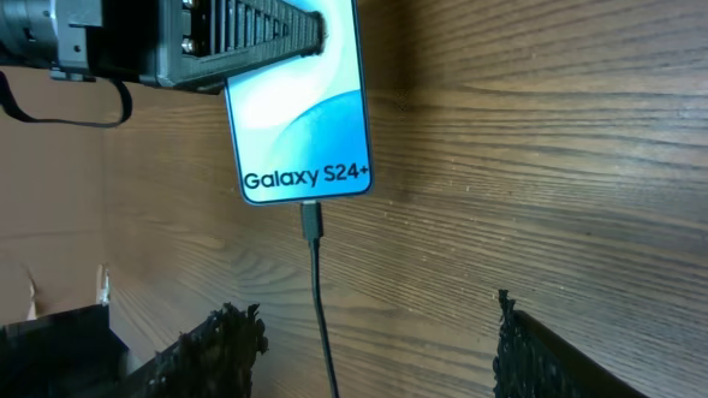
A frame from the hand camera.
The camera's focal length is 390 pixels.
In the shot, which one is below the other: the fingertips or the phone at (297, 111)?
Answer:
The fingertips.
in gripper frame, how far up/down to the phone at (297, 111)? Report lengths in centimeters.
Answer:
Up by 2.1 cm.
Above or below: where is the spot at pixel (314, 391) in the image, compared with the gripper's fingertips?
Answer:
Below.
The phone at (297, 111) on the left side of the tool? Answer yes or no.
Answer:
yes
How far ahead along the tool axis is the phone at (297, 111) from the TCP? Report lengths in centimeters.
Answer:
Approx. 13.4 cm.
